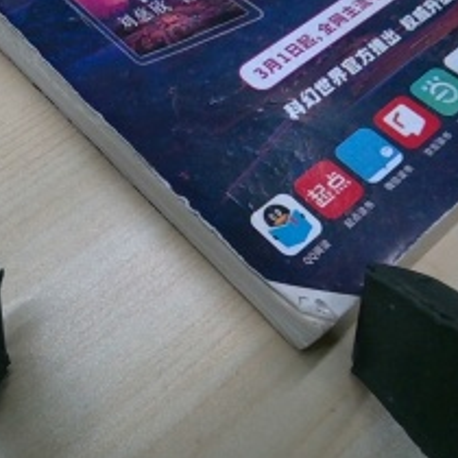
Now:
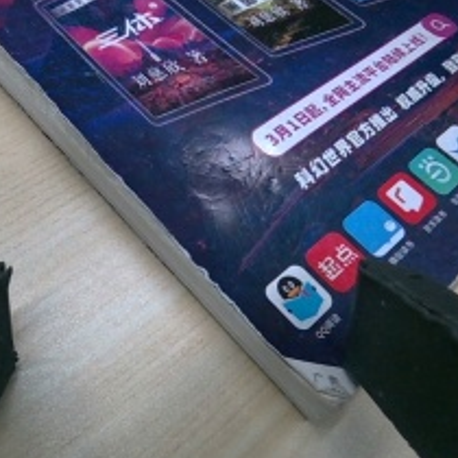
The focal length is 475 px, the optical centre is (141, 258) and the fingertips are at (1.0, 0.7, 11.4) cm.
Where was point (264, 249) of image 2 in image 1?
[250, 179]
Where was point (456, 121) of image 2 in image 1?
out of view
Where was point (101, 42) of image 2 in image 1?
out of view
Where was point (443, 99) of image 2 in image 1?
[455, 16]
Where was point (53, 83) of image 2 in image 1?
[37, 30]
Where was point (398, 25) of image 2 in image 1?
out of view
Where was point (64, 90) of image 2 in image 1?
[48, 36]
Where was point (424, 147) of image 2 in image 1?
[429, 68]
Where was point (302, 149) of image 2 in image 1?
[292, 80]
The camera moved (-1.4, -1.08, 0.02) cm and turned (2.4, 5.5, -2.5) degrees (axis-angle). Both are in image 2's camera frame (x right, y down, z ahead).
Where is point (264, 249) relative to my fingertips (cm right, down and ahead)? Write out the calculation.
Same point in image 1: (250, 179)
Lens distortion: small
Corrected for the turn = (250, 179) rotated by (-2.4, -5.5, 2.5) degrees = (205, 204)
Parallax in x = 205 - 264 = -59 px
Pixels from centre = 205 - 141 = 64 px
Depth = (focal length * move right - pixels from centre * move ahead) / parallax = (475 * (-1.4) - 64 * 0.02) / (-59) = (-665 - 1.28) / (-59) = -666.28 / (-59) = 11.3 cm
Right of the camera = (x - centre x) * depth / focal length = (264 - 141) * 11.3 / 475 = 2.9 cm
Down from the camera = (y - centre y) * depth / focal length = (249 - 258) * 11.3 / 475 = -0.2 cm
Offset = (right, down, depth) - fingertips = (2.9, -0.2, 11.3) - (1.0, 0.7, 11.4) = (1.9, -0.9, -0.1) cm
If I closed now, would that point be between the fingertips? yes
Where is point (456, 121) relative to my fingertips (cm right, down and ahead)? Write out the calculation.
Same point in image 1: out of view, so can't triangulate
Estimated depth: about 14.1 cm
Right of the camera: about 9.5 cm
Down from the camera: about -4.1 cm
Offset = (right, down, depth) - fingertips = (9.5, -4.1, 14.1) - (1.0, 0.7, 11.4) = (8.5, -4.8, 2.7) cm
If I closed now, would that point be between the fingertips? no
